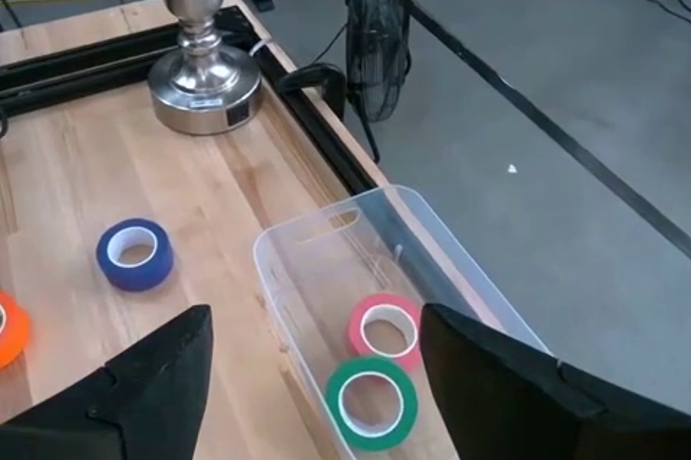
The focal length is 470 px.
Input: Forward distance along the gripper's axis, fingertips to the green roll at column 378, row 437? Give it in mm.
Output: About 144 millimeters.
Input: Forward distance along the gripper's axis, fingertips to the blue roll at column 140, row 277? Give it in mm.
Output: About 260 millimeters.
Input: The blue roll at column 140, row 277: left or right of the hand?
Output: Left.
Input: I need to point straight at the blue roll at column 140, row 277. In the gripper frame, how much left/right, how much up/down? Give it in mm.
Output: 127 millimeters to the left, then 109 millimeters down.
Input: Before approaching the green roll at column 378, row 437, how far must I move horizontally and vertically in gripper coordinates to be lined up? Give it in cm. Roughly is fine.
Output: 5 centimeters to the right, then 17 centimeters down.
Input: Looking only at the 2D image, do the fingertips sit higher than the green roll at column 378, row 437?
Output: Yes.
